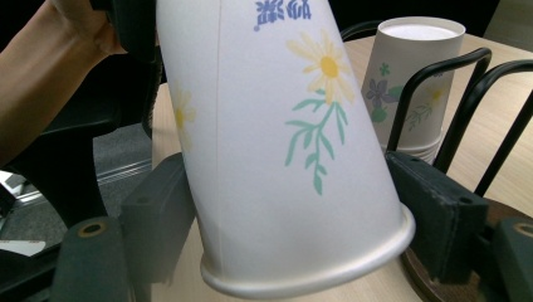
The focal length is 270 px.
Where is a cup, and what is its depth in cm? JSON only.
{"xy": [275, 137], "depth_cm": 5.5}
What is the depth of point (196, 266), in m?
0.211
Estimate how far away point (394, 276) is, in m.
0.189
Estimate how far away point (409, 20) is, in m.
0.199
